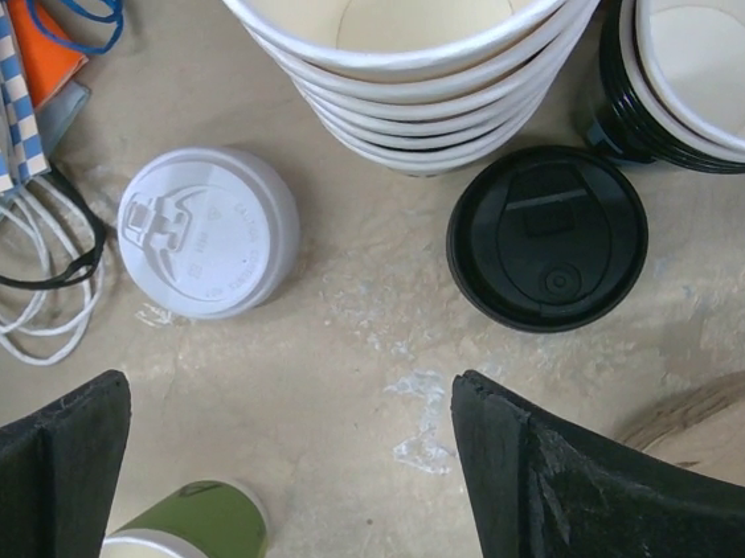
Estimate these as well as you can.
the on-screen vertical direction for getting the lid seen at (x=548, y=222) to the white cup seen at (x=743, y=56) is up
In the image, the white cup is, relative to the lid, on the right.
